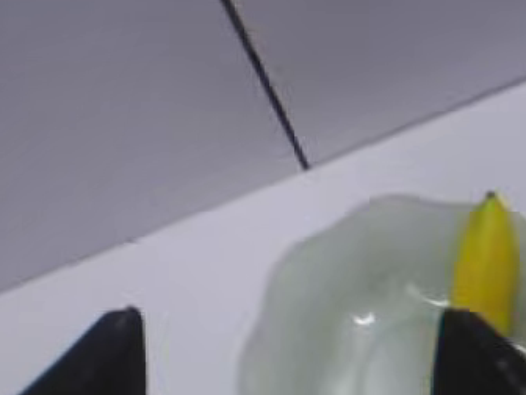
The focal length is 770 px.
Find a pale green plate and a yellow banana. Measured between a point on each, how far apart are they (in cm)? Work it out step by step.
Pale green plate: at (309, 391), depth ≈ 47.0 cm
Yellow banana: at (486, 268), depth ≈ 41.3 cm
Difference in the image plane ≈ 12.3 cm
Depth difference = 47.0 - 41.3 = 5.7 cm
Total distance = sqrt(difference in the image plane^2 + depth difference^2) = sqrt(12.3^2 + 5.7^2) = 13.6 cm
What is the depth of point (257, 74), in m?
0.438
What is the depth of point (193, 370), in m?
0.494
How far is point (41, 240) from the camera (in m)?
0.510
